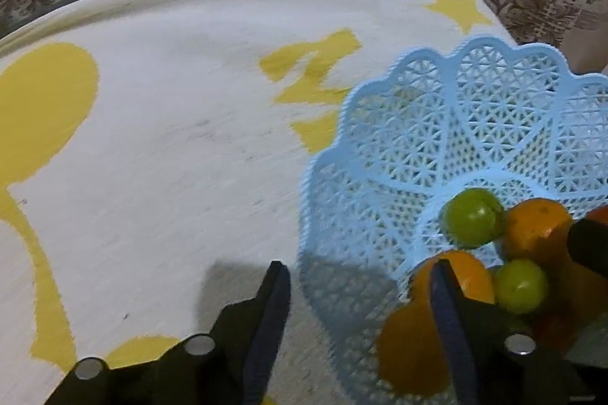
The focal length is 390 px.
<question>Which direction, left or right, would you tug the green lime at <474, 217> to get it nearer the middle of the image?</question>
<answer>left</answer>
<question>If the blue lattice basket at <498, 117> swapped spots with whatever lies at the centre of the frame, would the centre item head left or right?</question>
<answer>right</answer>
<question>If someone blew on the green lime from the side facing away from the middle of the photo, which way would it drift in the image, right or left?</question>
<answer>left</answer>
